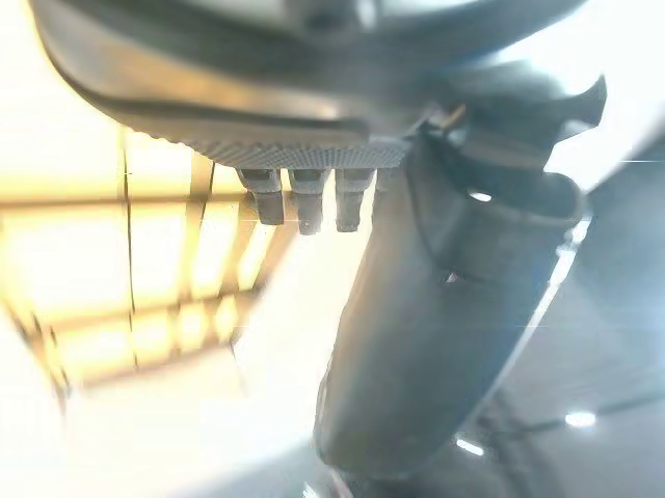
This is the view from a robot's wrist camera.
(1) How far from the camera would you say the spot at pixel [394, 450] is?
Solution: Measured from the camera, the spot at pixel [394, 450] is 0.069 m away.
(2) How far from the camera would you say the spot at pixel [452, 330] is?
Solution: Measured from the camera, the spot at pixel [452, 330] is 0.054 m away.
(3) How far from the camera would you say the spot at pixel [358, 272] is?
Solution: Measured from the camera, the spot at pixel [358, 272] is 0.059 m away.
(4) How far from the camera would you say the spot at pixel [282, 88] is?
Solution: Measured from the camera, the spot at pixel [282, 88] is 0.045 m away.
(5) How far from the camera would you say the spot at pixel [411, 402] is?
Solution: Measured from the camera, the spot at pixel [411, 402] is 0.064 m away.
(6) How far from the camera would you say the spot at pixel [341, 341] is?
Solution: Measured from the camera, the spot at pixel [341, 341] is 0.065 m away.
